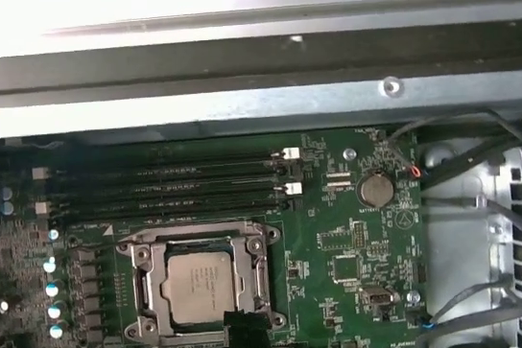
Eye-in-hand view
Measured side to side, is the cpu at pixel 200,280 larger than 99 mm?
No
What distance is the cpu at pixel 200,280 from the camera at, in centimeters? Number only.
23.6
